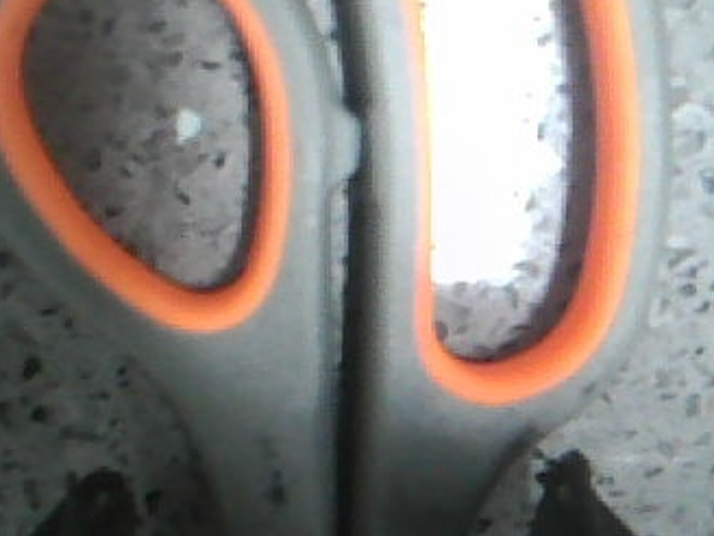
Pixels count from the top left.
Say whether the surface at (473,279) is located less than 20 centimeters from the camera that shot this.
yes

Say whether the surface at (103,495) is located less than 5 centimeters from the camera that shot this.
no

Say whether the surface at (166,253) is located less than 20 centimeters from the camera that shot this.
yes

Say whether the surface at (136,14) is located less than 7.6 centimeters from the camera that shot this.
no

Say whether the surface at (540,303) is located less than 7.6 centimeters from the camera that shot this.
no

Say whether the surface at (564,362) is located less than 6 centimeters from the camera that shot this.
no

